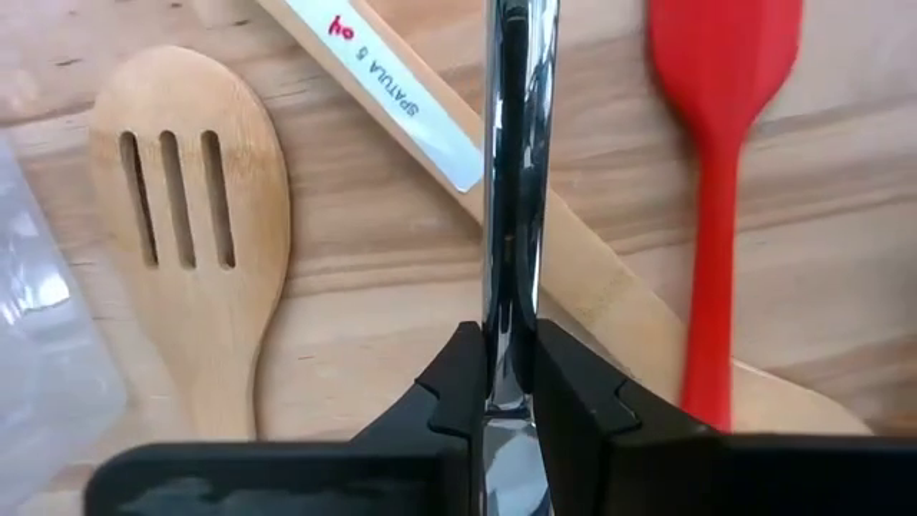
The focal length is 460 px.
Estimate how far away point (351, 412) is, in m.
0.165
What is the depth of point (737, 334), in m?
0.148
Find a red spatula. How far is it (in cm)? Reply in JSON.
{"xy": [724, 42], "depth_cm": 11.8}
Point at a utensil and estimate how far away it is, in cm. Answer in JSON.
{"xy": [591, 281], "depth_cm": 13.8}
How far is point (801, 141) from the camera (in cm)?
13.1
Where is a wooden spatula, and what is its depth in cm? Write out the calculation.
Location: (189, 171)
Edges: (155, 50), (253, 411)
Span in the image = √((253 - 155)² + (411 - 50)²) = 374 px
Actual span ≈ 11.9 cm
Depth = focal length × actual span / span in the image = 460 × 11.9 / 374 = 14.6 cm
